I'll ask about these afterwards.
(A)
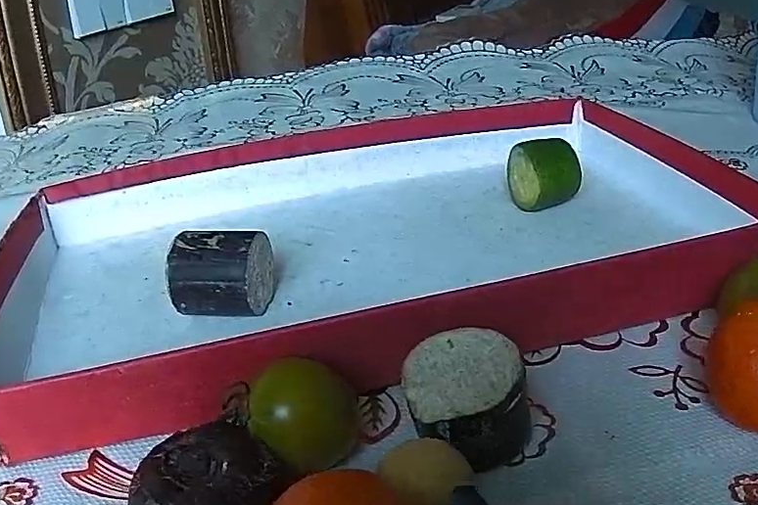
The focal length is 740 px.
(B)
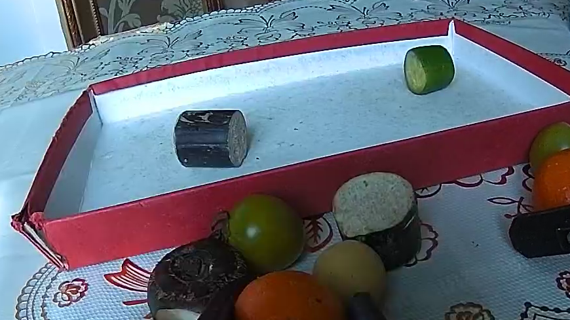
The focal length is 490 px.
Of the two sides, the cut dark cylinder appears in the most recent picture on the right.
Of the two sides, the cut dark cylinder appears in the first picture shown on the left.
